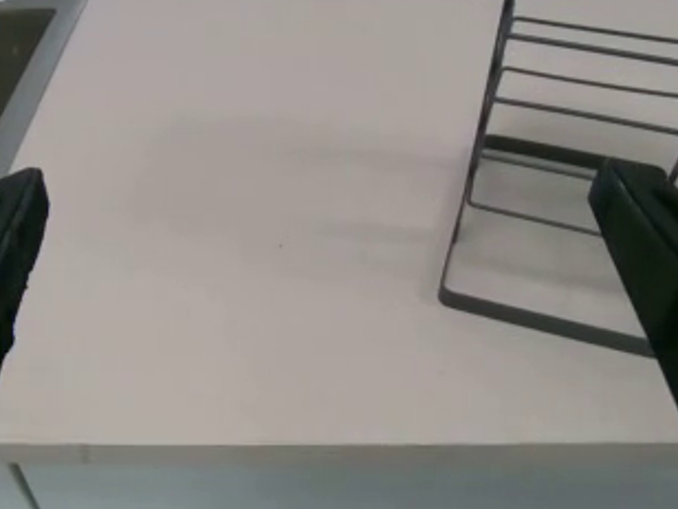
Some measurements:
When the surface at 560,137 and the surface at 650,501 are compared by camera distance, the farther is the surface at 560,137.
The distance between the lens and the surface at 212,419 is 13.2 in.
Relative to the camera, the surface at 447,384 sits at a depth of 14.1 in.
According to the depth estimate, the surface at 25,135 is 18.9 in from the camera.
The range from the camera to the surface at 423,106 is 20.4 in.
